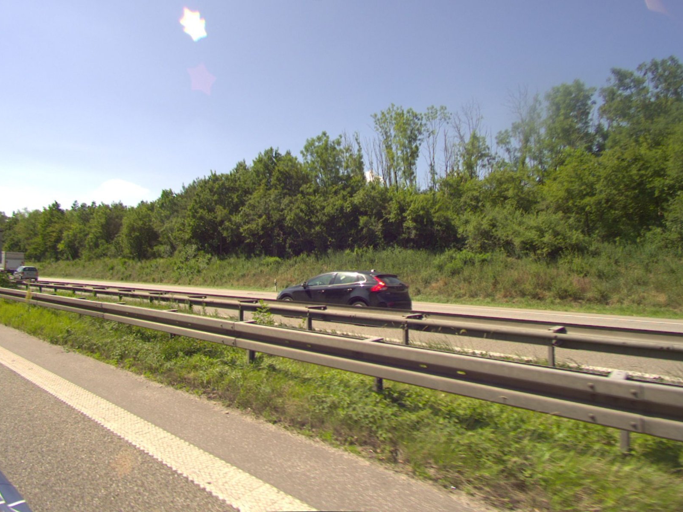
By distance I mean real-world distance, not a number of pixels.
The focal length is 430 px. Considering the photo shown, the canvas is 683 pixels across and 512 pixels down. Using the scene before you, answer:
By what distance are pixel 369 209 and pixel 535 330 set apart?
33.1 meters

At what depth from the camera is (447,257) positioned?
30.7 meters

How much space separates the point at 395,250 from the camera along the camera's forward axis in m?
35.6

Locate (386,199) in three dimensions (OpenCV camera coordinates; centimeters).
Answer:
(393, -486, 3751)

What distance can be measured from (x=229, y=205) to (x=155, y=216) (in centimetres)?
2040

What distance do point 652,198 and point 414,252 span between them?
14.7 metres

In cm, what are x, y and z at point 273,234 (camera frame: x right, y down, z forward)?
(-721, -215, 4436)

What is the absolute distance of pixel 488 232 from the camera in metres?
30.3

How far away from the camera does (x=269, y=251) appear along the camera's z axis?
47.4 meters

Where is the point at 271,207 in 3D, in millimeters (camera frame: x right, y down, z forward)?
(-7549, -5097, 45195)

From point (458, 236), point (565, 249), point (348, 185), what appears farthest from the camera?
point (348, 185)

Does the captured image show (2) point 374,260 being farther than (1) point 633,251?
Yes

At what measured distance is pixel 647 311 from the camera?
67.2 feet

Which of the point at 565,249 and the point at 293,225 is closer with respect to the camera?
the point at 565,249

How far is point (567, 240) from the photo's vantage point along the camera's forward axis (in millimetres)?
25918

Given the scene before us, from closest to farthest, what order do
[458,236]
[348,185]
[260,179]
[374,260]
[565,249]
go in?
[565,249]
[458,236]
[374,260]
[348,185]
[260,179]

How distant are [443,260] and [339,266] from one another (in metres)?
9.39

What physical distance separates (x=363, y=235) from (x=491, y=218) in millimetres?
12574

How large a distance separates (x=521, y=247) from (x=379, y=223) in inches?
521

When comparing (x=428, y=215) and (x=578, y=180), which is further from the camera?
(x=428, y=215)

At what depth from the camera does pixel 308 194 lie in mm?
45911

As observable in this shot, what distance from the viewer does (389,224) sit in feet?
123

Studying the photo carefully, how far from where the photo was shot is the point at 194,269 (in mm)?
48934
